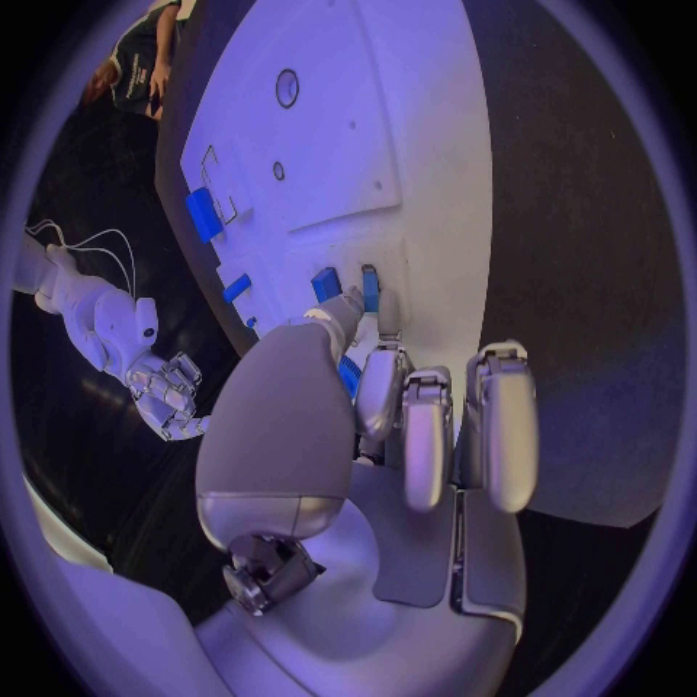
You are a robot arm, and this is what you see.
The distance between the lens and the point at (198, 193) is 17.5 cm.
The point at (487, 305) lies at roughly 11.0 cm from the camera.
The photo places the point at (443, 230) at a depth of 9.9 cm.
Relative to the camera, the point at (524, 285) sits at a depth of 8.8 cm.
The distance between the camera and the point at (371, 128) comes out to 8.1 cm.
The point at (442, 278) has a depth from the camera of 11.7 cm.
